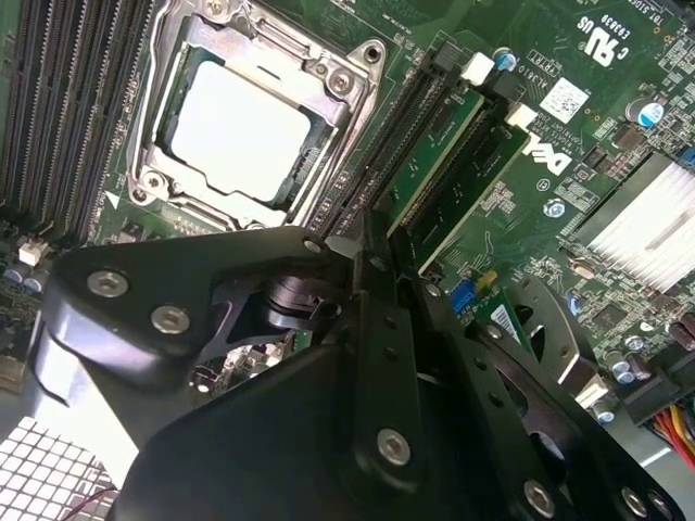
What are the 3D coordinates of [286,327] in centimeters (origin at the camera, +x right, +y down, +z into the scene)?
(-1.6, 1.8, 11.2)

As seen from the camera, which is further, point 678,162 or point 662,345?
point 662,345

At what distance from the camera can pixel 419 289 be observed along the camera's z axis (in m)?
0.129

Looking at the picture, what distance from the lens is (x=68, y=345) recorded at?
6.9 centimetres

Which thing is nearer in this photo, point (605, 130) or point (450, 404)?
point (450, 404)

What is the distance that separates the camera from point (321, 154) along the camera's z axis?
0.162 metres

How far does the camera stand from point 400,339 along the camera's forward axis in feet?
0.300

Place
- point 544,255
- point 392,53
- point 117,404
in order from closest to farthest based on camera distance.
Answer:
point 117,404
point 392,53
point 544,255

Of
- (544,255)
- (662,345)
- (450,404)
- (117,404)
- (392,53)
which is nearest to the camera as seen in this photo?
(117,404)

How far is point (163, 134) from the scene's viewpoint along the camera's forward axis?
16.0 centimetres

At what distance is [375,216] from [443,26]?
2.65 inches

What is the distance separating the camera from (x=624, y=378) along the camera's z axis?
20.8 centimetres

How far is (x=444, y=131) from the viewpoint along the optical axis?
0.483 ft

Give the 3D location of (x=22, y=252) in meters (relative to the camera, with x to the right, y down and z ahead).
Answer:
(-0.134, -0.002, 0.176)

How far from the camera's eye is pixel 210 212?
177 mm

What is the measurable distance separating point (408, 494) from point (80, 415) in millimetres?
55

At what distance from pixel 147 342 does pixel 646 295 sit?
0.681 ft

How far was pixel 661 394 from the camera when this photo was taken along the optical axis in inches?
7.78

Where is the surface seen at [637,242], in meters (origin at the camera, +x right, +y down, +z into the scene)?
(0.114, -0.006, 0.166)

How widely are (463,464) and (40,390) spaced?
0.077 meters

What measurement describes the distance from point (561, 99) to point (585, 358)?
90 mm

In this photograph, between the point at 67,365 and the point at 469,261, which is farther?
the point at 469,261

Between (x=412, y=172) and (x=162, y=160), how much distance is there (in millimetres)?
94
